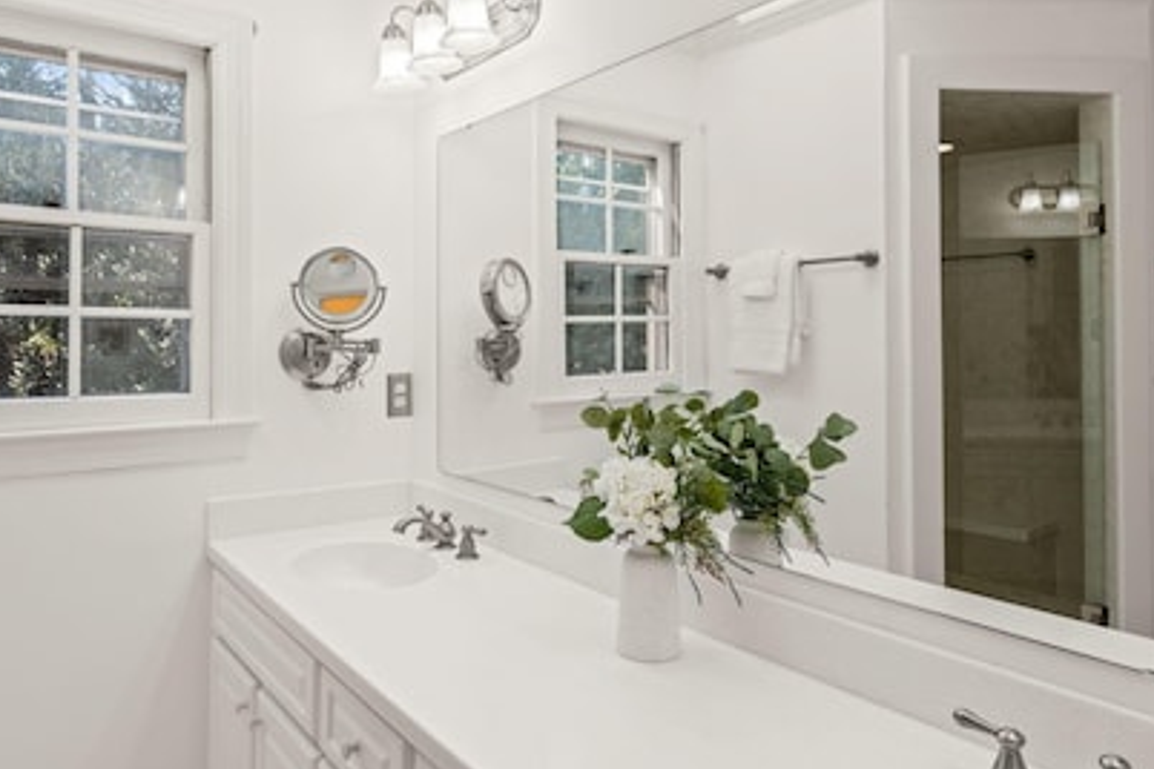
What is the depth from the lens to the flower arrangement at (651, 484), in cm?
127.5
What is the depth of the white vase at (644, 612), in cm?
131.0
